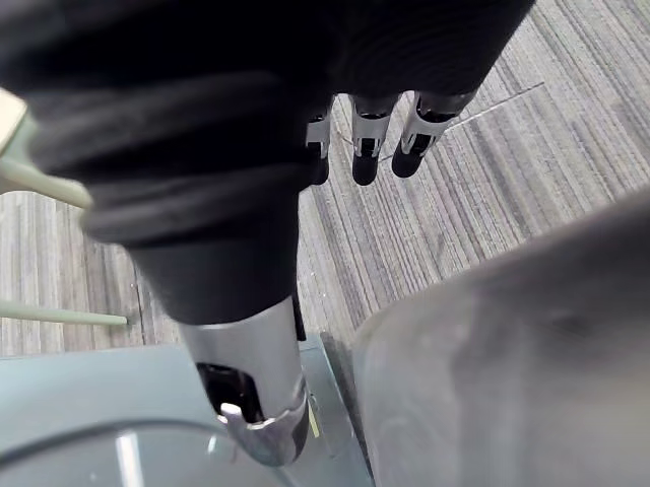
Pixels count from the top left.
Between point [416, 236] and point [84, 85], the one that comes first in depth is point [84, 85].
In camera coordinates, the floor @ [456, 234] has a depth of 53 centimeters.
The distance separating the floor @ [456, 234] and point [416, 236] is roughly 7 centimeters.
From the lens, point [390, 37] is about 6 centimeters away.
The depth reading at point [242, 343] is 6 centimeters.
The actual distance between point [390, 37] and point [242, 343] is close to 7 centimeters.
